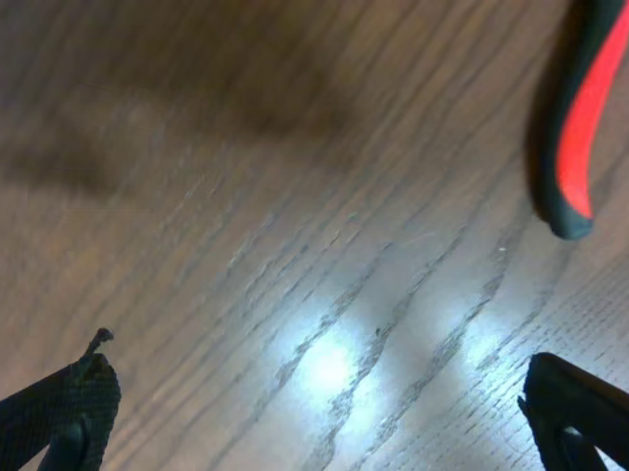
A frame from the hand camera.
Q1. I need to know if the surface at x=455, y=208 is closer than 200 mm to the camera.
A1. Yes

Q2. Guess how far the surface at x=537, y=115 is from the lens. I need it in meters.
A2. The depth of the surface at x=537, y=115 is 0.138 m.

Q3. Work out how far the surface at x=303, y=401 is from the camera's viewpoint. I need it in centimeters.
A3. From the lens, the surface at x=303, y=401 is about 16.4 cm away.

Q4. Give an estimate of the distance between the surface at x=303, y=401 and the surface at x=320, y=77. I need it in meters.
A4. Measured point to point, the surface at x=303, y=401 and the surface at x=320, y=77 are 0.118 m apart.

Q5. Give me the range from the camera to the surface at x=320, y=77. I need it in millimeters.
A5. The range from the camera to the surface at x=320, y=77 is 130 mm.

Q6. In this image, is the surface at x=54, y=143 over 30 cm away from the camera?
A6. No

